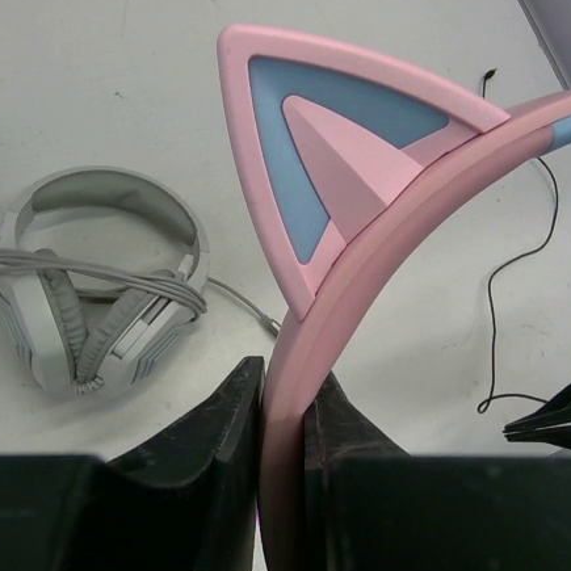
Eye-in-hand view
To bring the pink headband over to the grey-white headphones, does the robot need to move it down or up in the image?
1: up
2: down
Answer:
2
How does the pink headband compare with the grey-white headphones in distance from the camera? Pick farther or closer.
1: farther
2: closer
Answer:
2
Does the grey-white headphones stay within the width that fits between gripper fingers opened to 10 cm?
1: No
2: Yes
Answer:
1
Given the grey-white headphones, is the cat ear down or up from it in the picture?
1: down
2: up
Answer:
2
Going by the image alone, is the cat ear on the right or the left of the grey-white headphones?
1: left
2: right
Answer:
2
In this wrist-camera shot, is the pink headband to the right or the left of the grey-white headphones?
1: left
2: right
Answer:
2
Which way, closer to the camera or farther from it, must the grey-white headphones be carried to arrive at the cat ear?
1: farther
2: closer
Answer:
2
